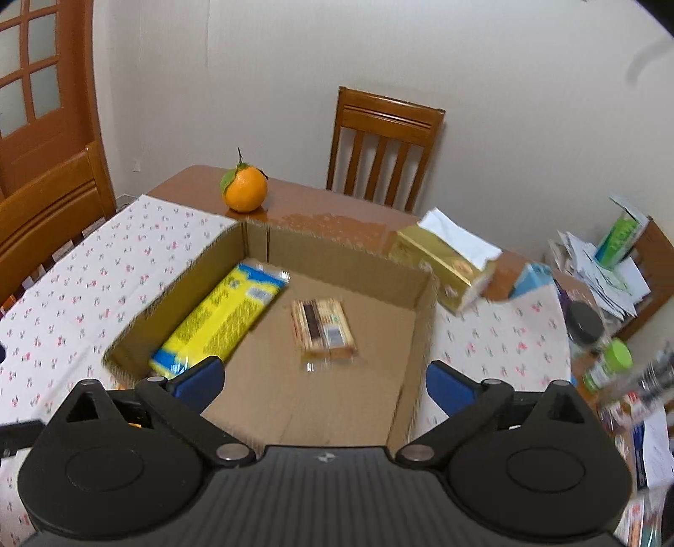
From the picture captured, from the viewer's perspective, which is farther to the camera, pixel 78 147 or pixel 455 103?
pixel 78 147

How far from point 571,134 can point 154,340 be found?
1.336 meters

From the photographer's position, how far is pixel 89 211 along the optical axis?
481 mm

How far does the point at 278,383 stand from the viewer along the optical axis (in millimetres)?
293

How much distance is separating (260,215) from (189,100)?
1.183m

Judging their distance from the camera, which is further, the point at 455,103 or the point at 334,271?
the point at 455,103

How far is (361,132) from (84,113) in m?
1.653

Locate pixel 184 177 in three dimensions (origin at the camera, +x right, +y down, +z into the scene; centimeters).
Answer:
(-31.1, -24.5, 61.1)

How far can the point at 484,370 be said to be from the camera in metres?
0.342

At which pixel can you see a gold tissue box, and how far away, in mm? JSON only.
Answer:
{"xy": [446, 269], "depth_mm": 382}

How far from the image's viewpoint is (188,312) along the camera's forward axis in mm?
322

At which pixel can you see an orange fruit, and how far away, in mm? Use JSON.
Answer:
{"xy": [244, 193], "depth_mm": 488}

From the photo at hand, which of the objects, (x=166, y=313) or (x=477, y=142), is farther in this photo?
(x=477, y=142)

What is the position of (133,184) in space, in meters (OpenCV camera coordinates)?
(-1.270, -0.693, 1.714)

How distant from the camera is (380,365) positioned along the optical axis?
0.322 m

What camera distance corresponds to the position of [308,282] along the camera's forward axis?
0.402 m

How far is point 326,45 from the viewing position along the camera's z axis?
0.908m

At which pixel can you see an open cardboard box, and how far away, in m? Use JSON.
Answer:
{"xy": [416, 294], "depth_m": 0.373}

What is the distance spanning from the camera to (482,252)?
413 millimetres

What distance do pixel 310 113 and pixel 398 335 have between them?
42.55 inches

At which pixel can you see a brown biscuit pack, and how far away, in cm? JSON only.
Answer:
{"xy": [322, 330], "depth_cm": 31.9}
